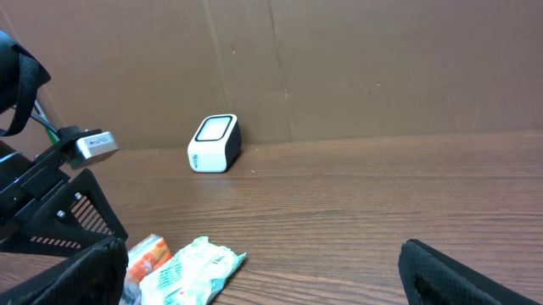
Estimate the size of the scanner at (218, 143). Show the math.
True span ~ 11.9 cm
Endpoints: (188, 146), (242, 141)
Span in pixels = sqrt((242 - 188)**2 + (146 - 141)**2) = 54 px
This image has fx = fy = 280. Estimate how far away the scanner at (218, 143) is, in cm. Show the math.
Depth = focal length * true span / span in pixels = 280 * 11.9 / 54 = 61.7 cm
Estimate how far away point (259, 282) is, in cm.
31.1
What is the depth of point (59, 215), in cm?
23.2
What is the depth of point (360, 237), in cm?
34.4
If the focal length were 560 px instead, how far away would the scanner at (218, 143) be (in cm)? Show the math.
Depth = focal length * true span / span in pixels = 560 * 11.9 / 54 = 123.4 cm
